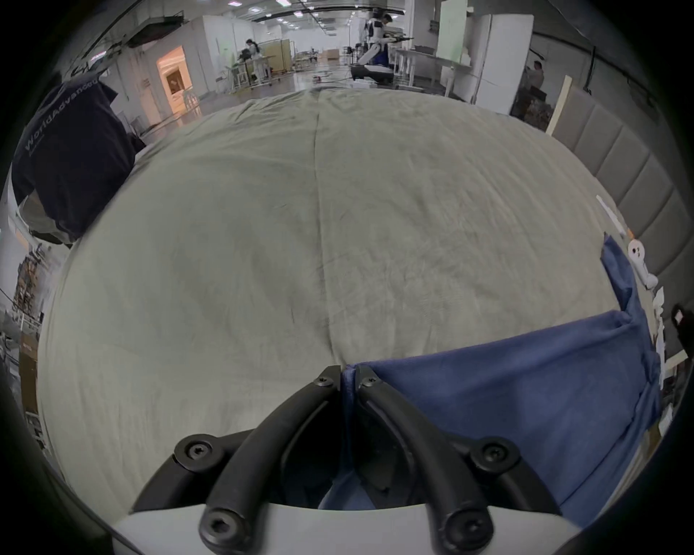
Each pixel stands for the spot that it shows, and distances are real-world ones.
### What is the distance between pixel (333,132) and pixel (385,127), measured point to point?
It's about 7.5 centimetres.

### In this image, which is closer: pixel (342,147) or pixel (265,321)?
That would be pixel (265,321).

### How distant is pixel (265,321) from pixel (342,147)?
Roughly 22.9 centimetres in a straight line.

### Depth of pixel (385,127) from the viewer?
About 24.3 centimetres from the camera.

